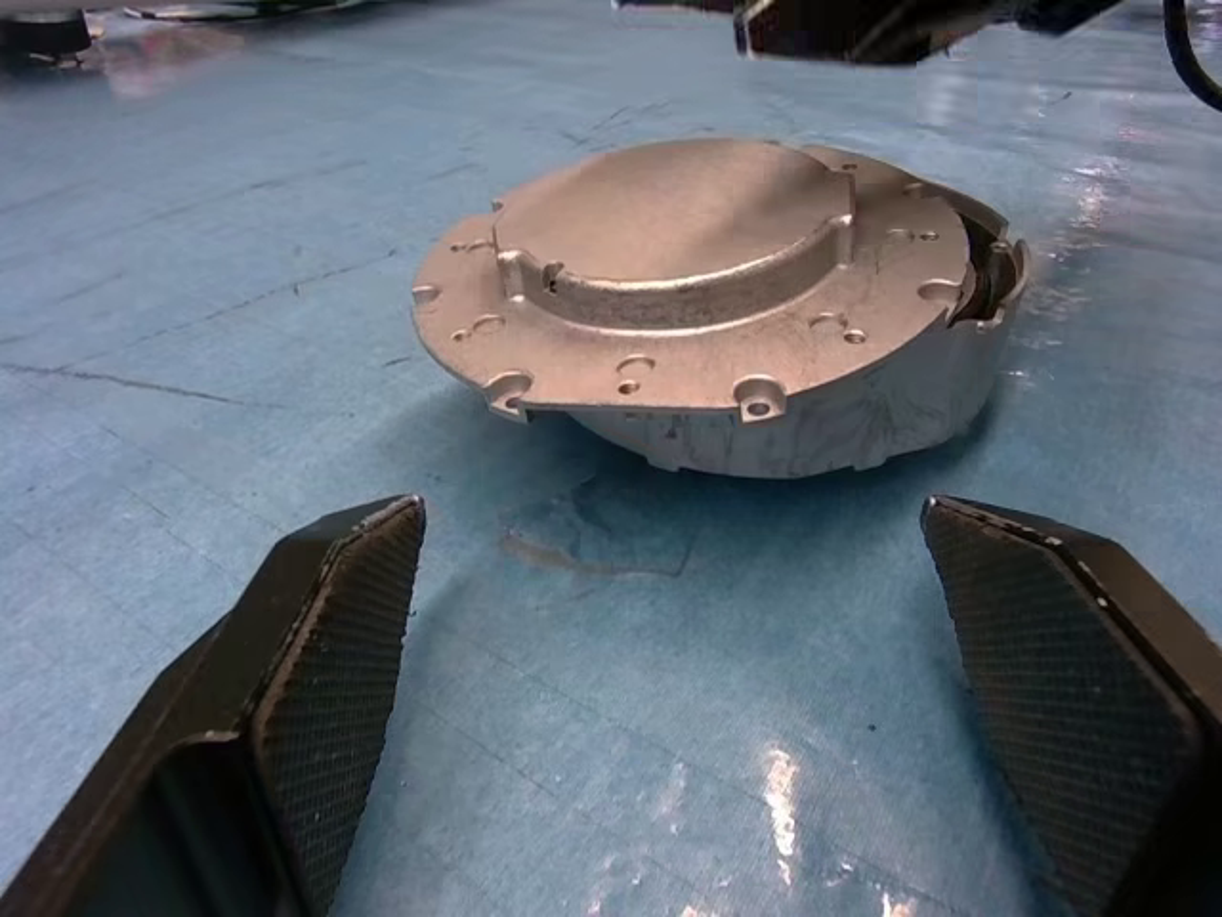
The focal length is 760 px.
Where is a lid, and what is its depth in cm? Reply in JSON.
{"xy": [669, 268], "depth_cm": 11.3}
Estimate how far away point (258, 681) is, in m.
0.06
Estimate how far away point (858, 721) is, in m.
0.10
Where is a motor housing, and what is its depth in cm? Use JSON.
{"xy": [841, 409], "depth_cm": 11.1}
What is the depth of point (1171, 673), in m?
0.06
